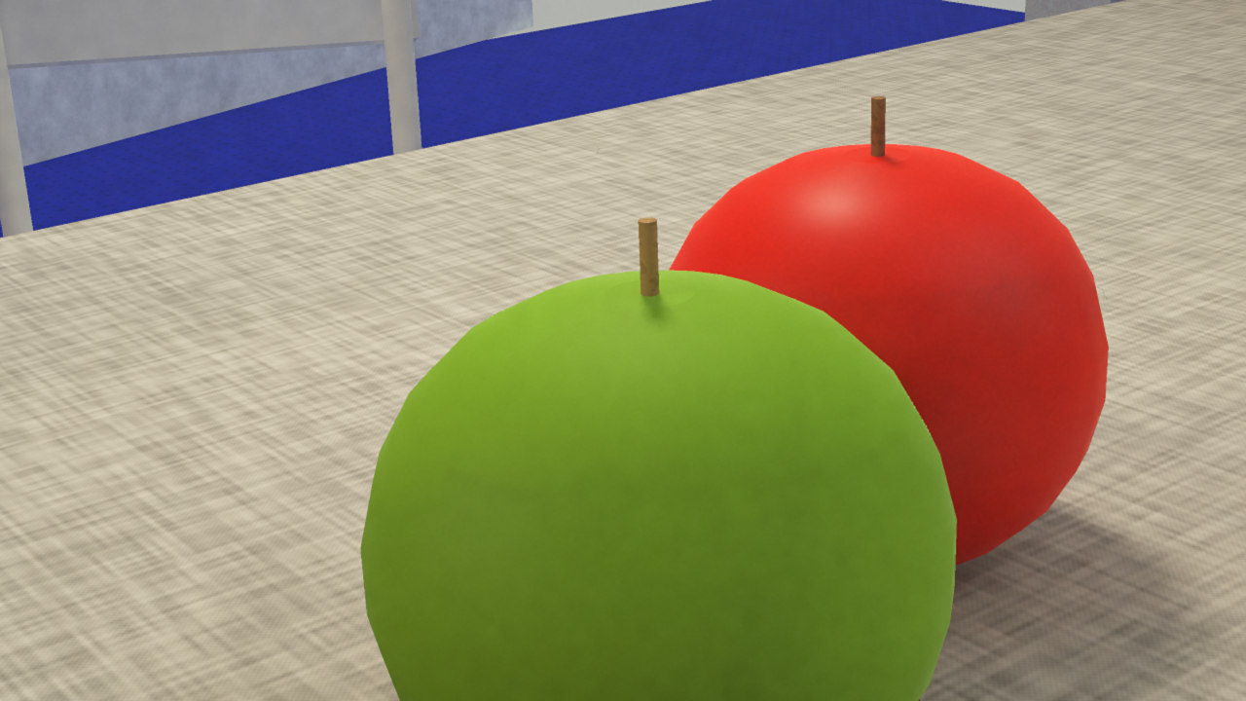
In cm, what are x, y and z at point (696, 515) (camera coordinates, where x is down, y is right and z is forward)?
(2.0, 0.9, 21.7)

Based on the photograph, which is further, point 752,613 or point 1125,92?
point 1125,92

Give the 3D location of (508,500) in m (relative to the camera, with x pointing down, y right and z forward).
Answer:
(0.018, -0.014, 0.222)

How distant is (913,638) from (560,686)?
0.153 ft

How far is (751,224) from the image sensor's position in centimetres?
30.9

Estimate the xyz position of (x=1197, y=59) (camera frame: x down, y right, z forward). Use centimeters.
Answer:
(-11.9, 23.5, 74.4)

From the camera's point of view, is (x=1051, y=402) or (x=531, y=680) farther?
(x=1051, y=402)

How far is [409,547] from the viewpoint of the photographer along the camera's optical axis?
0.759 ft

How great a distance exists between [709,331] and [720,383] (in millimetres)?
10

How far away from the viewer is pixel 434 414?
23.7 cm

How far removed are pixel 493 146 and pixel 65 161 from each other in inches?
151.00

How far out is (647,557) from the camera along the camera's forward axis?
0.216 metres

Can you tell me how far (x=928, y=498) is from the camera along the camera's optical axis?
0.236m

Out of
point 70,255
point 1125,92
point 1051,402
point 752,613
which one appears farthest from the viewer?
point 1125,92

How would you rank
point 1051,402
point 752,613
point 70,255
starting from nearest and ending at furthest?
point 752,613
point 1051,402
point 70,255

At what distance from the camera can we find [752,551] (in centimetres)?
21.7

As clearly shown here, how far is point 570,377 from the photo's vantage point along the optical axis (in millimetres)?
228

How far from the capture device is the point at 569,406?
224 millimetres

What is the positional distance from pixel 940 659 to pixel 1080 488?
7.6 cm

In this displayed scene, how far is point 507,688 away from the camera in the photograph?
22.3 centimetres

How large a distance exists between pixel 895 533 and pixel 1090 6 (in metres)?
1.333

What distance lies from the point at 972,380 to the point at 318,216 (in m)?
0.322
